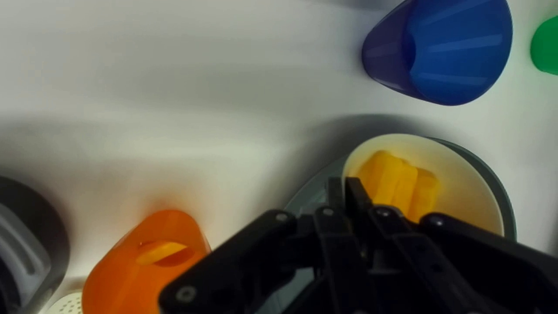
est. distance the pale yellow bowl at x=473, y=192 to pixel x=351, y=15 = 16.3 centimeters
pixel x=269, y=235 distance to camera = 11.1 centimeters
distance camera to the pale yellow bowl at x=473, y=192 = 19.2 centimeters
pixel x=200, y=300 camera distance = 8.3 centimeters
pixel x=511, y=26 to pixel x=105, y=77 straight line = 27.4 centimeters
